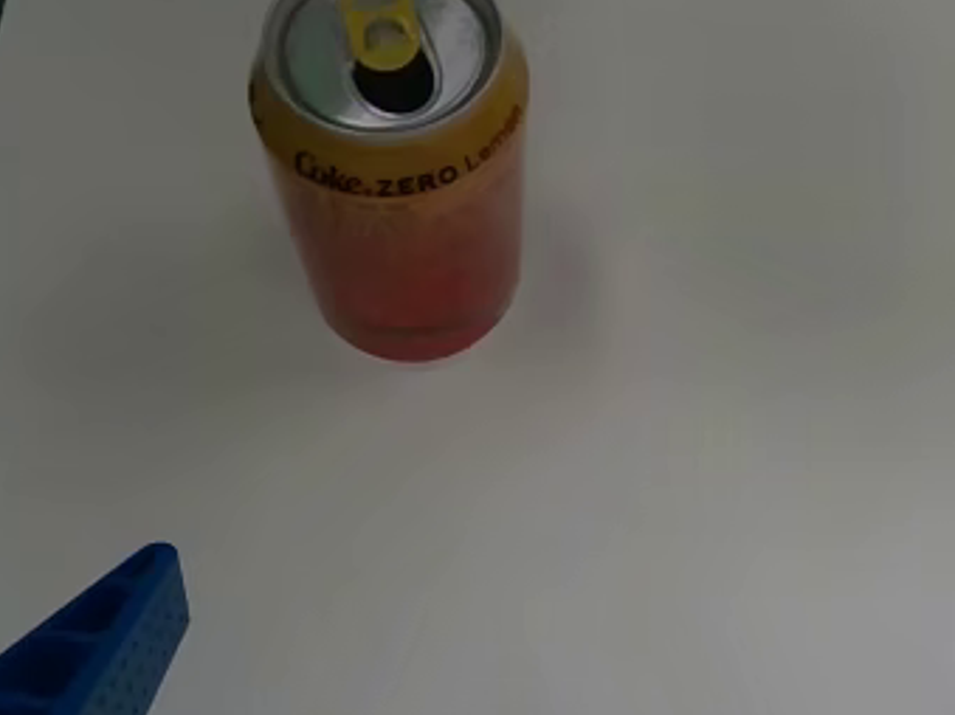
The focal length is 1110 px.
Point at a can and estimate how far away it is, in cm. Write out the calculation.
Pixel: (392, 128)
Edge pixels: (269, 153), (522, 153)
Span in pixels = 522 - 269 = 253 px
True span ≈ 5.9 cm
Distance from the camera = focal length * true span / span in pixels = 1110 * 5.9 / 253 = 25.9 cm
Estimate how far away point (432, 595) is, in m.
0.308
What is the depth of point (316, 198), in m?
0.254
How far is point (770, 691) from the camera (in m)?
0.307
